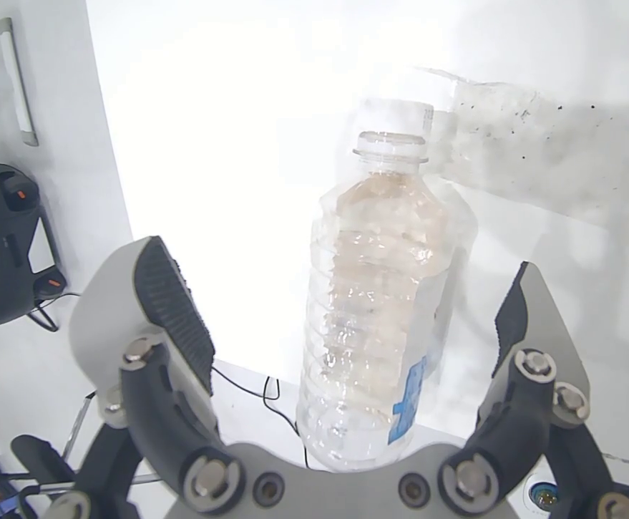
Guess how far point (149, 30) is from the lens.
21.7 centimetres

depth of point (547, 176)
14.0 centimetres

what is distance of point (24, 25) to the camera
123.4 centimetres

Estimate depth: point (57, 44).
118.3 centimetres

